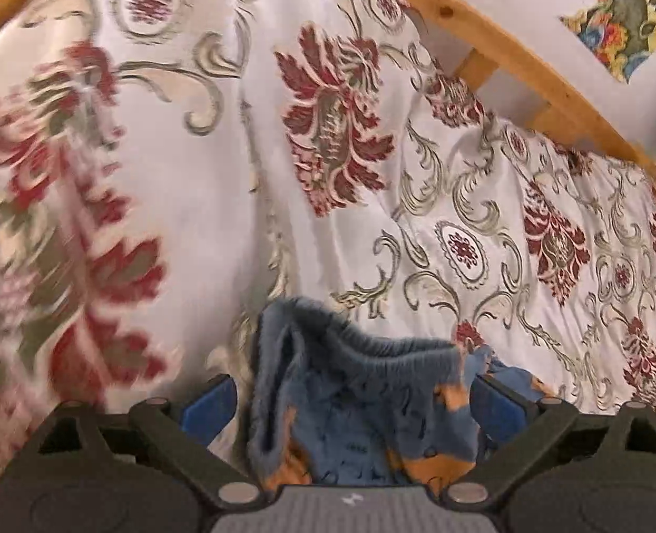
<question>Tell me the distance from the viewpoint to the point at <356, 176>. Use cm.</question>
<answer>Around 34.9 cm.</answer>
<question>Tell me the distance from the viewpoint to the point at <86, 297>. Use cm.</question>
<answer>Around 12.2 cm.</answer>
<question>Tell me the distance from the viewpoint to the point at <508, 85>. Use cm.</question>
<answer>Around 57.5 cm.</answer>
